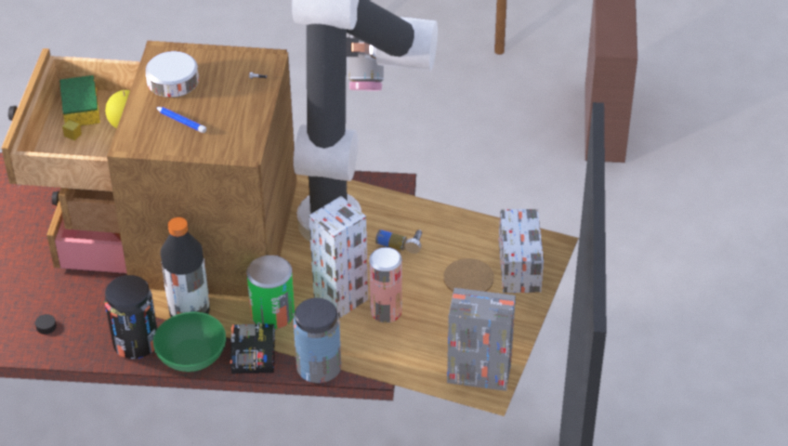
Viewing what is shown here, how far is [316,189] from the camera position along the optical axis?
9.418ft

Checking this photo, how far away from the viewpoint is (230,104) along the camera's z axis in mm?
2739

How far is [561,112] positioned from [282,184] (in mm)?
1620

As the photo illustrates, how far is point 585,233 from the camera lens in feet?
9.600

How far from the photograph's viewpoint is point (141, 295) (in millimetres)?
2674

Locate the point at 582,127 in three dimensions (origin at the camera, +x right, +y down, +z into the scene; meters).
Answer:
(0.486, -0.246, 4.306)

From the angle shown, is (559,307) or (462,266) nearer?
(462,266)

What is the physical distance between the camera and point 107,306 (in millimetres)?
2683

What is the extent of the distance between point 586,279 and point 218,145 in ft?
2.169

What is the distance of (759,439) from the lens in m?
3.581

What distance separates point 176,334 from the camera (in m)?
2.770

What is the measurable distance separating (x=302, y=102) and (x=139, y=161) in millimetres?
1756

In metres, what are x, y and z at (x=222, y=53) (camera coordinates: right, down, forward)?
(-0.291, -0.288, 2.835)

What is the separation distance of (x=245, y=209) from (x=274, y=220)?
12.7 cm

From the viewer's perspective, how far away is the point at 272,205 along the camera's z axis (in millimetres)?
2788

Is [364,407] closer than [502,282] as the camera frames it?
No
